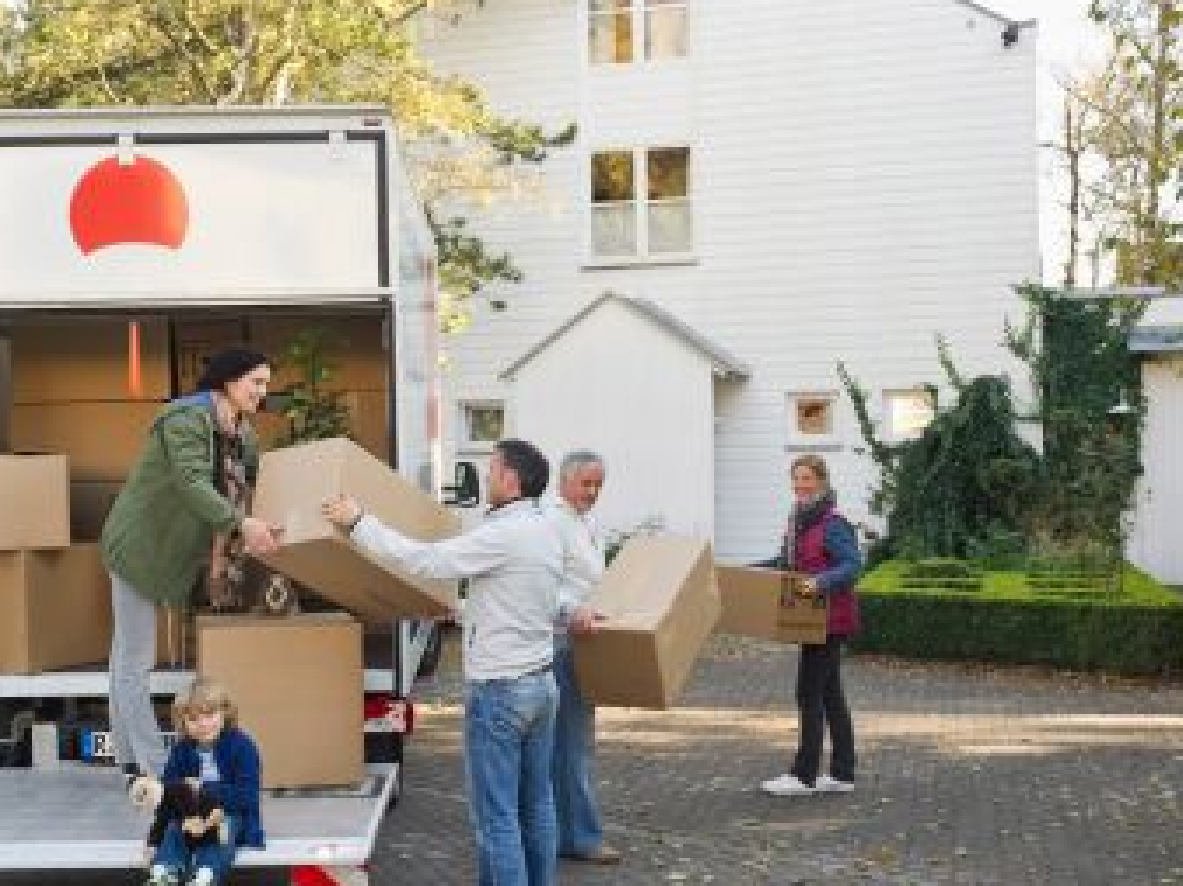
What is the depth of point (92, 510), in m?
8.320
